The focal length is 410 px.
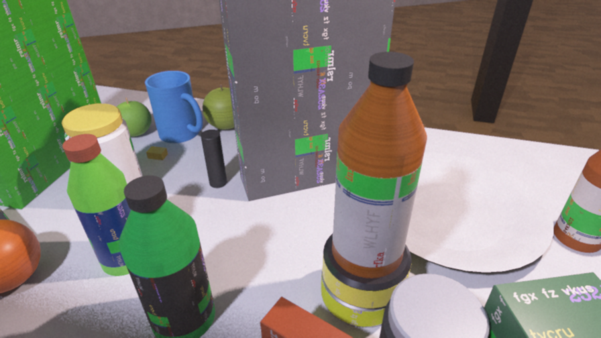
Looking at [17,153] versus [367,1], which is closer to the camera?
[367,1]

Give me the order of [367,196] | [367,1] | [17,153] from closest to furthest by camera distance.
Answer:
[367,196], [367,1], [17,153]

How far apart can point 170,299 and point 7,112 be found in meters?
0.352

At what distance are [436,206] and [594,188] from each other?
0.173 metres

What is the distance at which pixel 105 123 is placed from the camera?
0.484m

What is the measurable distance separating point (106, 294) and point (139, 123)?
0.315 meters

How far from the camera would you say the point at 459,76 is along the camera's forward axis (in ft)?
8.105

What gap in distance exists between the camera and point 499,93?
6.302 ft

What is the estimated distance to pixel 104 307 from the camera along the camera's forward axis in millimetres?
427

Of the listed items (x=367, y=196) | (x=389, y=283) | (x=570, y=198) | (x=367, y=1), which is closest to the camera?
(x=367, y=196)

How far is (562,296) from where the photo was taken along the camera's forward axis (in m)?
0.276

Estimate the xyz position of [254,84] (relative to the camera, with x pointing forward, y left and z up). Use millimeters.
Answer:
(463, 52, 96)

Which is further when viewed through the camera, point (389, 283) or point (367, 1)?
point (367, 1)

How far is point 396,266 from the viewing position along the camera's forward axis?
14.71 inches

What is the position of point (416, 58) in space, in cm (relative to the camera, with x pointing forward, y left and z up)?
(269.7, -76.6, 73.0)

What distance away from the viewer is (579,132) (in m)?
1.944

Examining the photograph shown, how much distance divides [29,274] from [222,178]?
24.9cm

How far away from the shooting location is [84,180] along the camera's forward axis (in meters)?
0.388

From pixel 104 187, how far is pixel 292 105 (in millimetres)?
227

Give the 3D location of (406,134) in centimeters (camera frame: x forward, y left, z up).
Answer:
(28.9, -7.5, 2.4)

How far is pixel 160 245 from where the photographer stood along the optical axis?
32.1 centimetres

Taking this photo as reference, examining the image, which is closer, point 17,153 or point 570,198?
point 570,198

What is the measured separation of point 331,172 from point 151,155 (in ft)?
0.931
